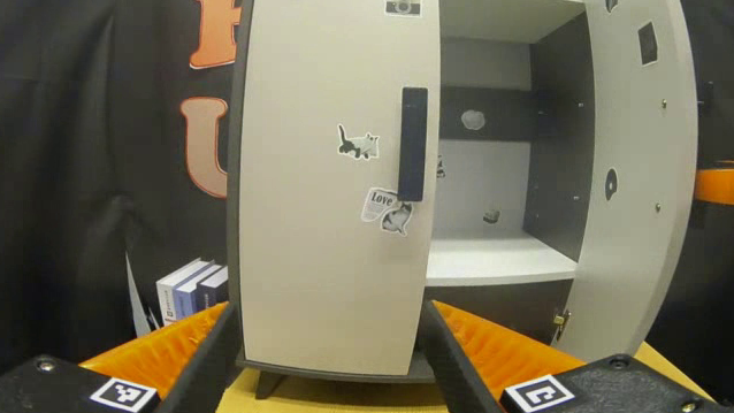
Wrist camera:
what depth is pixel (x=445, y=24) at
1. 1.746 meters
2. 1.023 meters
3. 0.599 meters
3
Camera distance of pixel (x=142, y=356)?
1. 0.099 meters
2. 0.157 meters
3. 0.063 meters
1
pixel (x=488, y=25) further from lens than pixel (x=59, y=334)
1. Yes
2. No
2
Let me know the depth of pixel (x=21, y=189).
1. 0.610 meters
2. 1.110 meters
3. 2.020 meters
1
